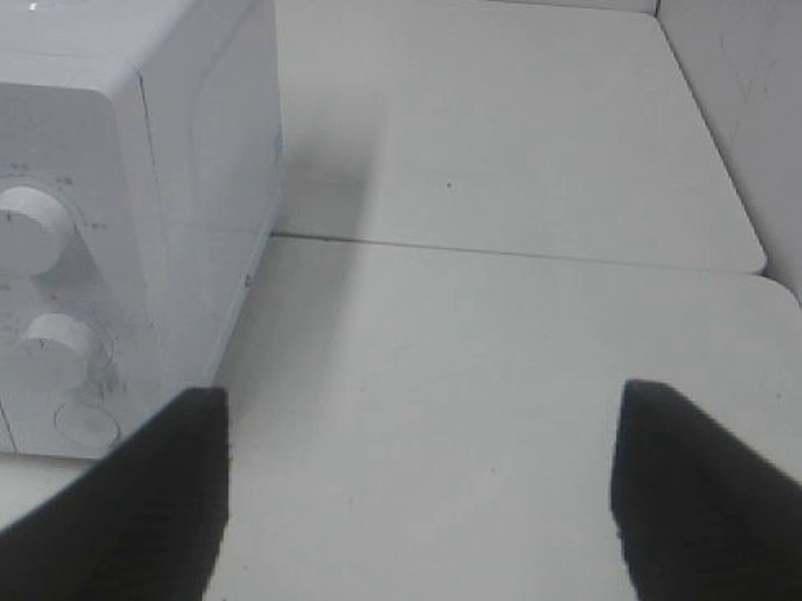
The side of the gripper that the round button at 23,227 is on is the left.
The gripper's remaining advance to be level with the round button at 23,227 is 23.2 cm.
